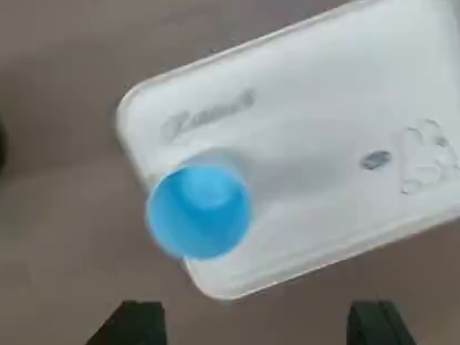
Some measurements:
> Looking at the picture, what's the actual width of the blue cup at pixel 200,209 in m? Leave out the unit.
0.078
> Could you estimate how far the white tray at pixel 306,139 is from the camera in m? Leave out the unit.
0.390
